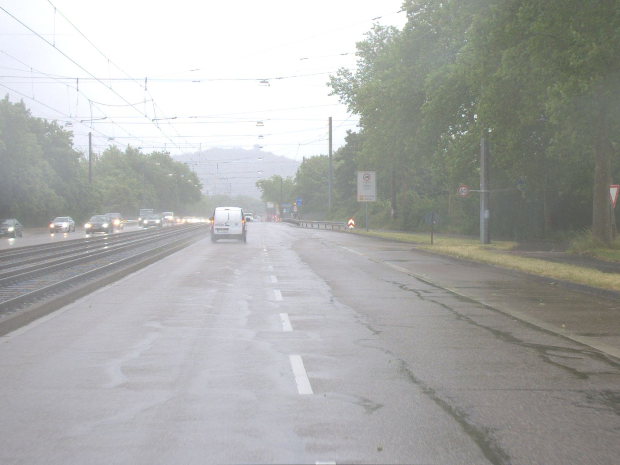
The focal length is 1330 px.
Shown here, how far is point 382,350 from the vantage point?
14616 millimetres

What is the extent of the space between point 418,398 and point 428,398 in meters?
0.08

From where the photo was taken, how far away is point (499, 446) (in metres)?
8.70

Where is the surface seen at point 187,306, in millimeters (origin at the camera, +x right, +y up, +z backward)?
(-1973, -1184, -21377)

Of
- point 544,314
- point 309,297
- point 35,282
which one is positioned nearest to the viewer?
point 544,314

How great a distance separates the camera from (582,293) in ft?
82.8

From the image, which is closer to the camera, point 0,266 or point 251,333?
point 251,333

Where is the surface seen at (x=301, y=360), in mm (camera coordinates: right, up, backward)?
(-88, -1313, -13667)

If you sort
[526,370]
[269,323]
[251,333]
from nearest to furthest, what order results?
[526,370] → [251,333] → [269,323]

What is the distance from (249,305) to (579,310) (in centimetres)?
527

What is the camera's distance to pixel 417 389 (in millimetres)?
11559

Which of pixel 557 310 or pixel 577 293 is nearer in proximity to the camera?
pixel 557 310

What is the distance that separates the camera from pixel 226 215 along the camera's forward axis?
2550 inches

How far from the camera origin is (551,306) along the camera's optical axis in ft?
72.3

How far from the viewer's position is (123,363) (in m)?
13.3

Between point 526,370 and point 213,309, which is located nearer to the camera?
point 526,370

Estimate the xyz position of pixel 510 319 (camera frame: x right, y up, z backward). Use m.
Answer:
(2.91, -1.25, -19.18)

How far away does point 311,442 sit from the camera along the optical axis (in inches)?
352

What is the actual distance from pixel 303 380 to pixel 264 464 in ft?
12.5

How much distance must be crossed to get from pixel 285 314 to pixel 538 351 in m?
5.97

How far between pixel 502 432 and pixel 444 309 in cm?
1154

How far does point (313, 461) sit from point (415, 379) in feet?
13.5

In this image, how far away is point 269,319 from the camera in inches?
753
